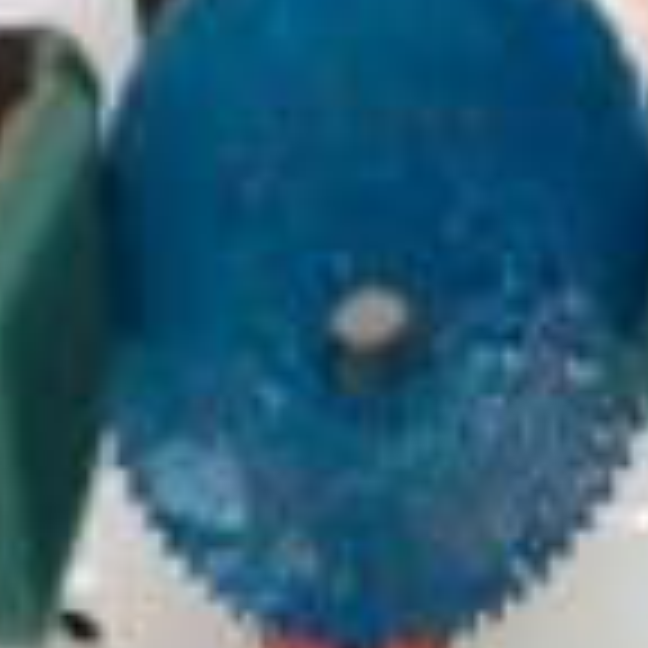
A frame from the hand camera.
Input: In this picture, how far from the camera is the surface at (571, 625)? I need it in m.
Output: 0.39 m.
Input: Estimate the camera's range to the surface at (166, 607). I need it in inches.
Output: 15 in.
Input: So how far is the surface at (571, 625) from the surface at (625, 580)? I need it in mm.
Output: 45 mm.
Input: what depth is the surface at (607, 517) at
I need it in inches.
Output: 15 in.
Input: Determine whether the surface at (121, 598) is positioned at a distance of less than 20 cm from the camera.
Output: No.
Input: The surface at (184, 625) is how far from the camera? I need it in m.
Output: 0.38 m.
